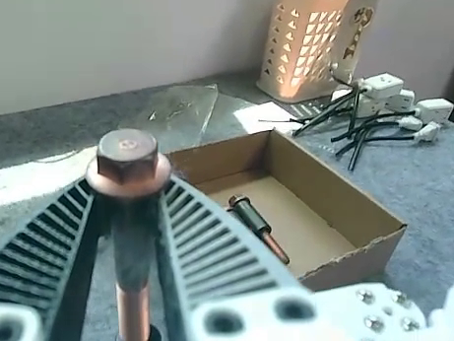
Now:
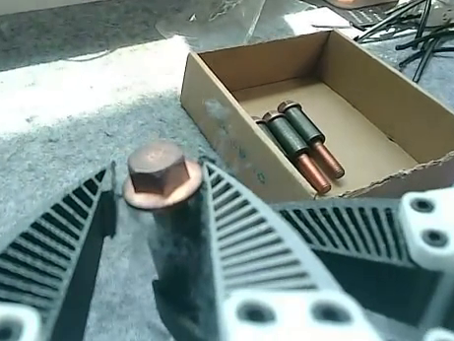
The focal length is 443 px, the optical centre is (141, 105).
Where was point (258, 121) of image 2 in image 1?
hidden
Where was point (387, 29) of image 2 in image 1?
[325, 121]
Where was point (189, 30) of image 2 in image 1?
[149, 128]
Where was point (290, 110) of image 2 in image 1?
[239, 204]
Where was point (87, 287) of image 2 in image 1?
on the gripper
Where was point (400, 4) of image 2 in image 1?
[333, 100]
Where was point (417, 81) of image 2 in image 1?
[352, 169]
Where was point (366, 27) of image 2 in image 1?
[306, 120]
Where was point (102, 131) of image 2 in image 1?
hidden
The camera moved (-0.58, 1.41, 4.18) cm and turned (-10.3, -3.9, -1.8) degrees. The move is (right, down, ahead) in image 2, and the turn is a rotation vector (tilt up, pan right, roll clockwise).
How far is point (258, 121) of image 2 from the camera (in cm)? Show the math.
Match in image 1: hidden, so can't triangulate
Depth by eye ≈ 34.5 cm
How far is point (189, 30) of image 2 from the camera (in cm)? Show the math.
Match in image 1: (149, 128)
Lens distortion: small
With the camera's turn undone = (149, 128) rotated by (10.3, 3.9, 1.8) degrees = (180, 49)
Parallax in y = 49 - 30 = 19 px
Pixels from centre = 49 - 105 = -56 px
Depth = (focal length × move down - pixels from centre × move ahead) / parallax = (443 × 1.41 - (-56) × 4.18) / 19 = (624.63 - (-234.08)) / 19 = 858.71 / 19 = 45.2 cm
